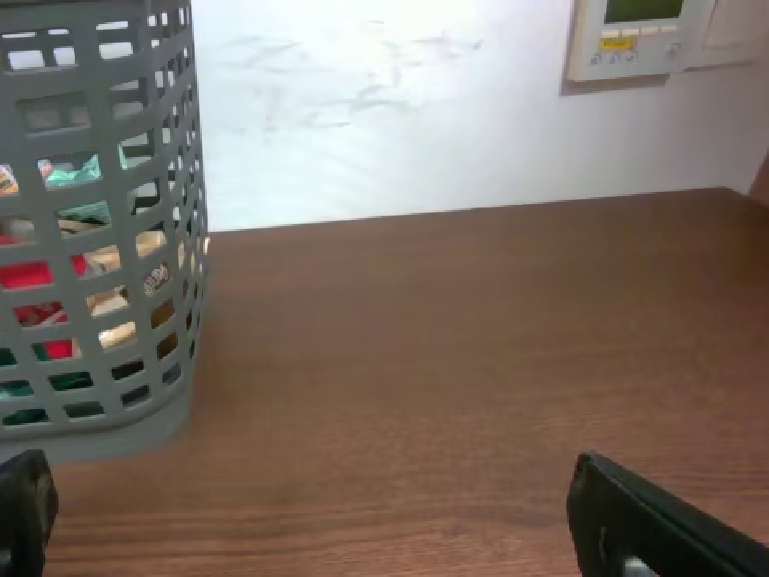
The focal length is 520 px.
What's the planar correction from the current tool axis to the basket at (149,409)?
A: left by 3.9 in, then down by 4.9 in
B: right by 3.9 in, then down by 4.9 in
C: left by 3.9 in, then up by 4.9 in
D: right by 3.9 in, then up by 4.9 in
A
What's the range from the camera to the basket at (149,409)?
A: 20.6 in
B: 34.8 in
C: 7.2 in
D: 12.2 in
D
